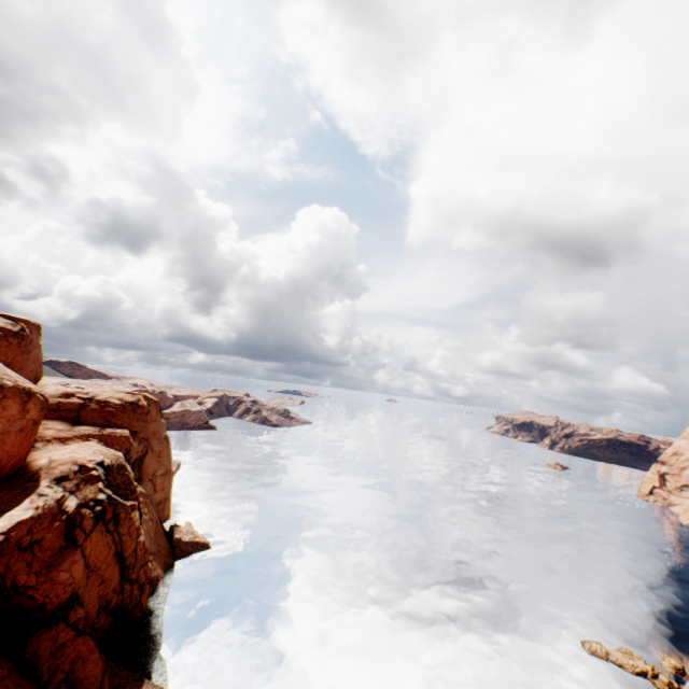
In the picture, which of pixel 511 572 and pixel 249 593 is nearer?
pixel 249 593

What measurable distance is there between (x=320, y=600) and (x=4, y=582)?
29.7m

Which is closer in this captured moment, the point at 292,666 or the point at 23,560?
the point at 23,560

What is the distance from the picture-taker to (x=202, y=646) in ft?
104

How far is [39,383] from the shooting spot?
146 feet

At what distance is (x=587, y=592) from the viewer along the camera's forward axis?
4822 cm

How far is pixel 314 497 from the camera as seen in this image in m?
71.5

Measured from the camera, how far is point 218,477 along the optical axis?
7688 cm

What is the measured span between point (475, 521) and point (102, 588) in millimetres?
63208

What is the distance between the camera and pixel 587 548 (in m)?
62.7

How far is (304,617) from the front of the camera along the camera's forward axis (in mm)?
36969

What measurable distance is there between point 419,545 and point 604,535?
42.9 m

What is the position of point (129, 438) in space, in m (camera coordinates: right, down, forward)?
(-28.99, 12.71, 46.50)

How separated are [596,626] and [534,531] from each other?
90.2ft

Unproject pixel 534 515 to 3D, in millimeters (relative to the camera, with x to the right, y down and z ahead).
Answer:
(42298, 37984, 76688)

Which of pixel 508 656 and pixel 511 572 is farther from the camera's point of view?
pixel 511 572

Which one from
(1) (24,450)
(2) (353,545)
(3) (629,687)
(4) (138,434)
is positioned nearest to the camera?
(1) (24,450)

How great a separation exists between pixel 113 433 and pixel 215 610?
25145 millimetres

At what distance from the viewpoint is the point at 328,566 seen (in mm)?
47062

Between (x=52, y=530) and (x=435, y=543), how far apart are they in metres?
52.7

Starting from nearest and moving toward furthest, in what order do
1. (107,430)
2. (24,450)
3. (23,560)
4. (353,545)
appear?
(23,560), (24,450), (107,430), (353,545)

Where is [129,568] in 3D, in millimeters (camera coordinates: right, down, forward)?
(-20047, 20952, 32156)

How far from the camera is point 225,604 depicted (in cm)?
3753
